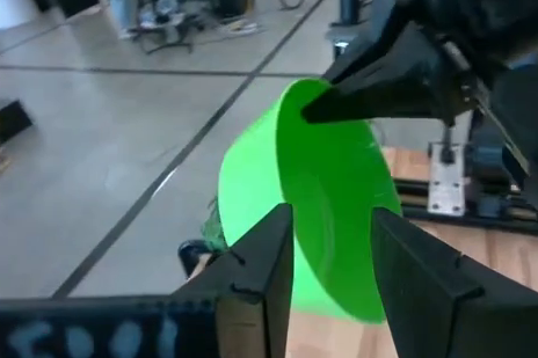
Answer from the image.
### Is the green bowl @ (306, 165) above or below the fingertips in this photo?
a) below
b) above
b

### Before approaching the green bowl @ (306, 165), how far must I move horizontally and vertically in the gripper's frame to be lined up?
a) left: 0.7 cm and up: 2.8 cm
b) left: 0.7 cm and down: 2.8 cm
b

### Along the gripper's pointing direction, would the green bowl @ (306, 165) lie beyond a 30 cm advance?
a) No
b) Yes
a

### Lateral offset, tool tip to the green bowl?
Left: 0.7 cm

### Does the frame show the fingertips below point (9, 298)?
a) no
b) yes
a

